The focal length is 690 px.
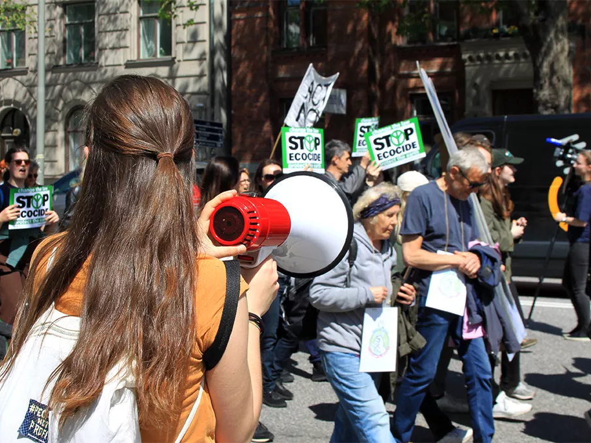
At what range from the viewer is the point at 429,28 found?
57.0 feet

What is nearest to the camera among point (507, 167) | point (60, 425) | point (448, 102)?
point (60, 425)

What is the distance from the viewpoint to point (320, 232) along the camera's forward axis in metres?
1.96

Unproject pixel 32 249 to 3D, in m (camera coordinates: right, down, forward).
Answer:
(-1.96, 0.21, 5.13)

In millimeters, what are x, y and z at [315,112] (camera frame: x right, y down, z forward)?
(254, -1422, 9030)

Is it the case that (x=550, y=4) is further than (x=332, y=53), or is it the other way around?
(x=332, y=53)

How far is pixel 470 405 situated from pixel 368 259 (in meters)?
1.14

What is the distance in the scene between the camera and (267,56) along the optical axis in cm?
1894

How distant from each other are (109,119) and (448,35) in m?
19.7

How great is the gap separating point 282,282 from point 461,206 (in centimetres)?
188

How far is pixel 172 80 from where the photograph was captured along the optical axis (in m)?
4.29

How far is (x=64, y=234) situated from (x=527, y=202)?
967 centimetres

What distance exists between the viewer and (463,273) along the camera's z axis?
4.09 metres

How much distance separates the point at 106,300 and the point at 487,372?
318cm

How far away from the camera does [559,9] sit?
13641 millimetres

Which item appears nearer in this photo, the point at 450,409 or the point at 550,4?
the point at 450,409

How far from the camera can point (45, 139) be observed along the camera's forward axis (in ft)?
16.4

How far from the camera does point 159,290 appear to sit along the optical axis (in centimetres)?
143

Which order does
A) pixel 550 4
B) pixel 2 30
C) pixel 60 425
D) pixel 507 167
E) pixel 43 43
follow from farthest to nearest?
pixel 550 4 > pixel 507 167 > pixel 2 30 > pixel 43 43 > pixel 60 425

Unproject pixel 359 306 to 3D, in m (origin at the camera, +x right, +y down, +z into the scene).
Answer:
(0.33, 0.44, 3.58)

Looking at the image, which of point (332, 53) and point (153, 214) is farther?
point (332, 53)

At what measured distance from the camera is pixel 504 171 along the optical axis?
5.90 m

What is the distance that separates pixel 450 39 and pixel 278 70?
4.95 metres
